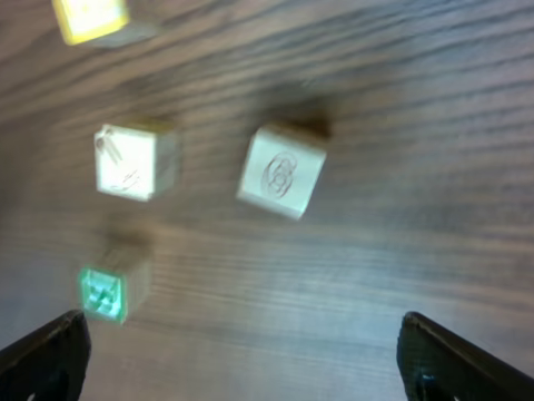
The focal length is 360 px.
Which way the yellow-lettered end block at [92, 18] moves to reach the cream wooden cube at [287, 154], left or right in the image: right.
Considering only the image's vertical axis, the way the yellow-lettered end block at [92, 18] lies from the cream wooden cube at [287, 154] is up.
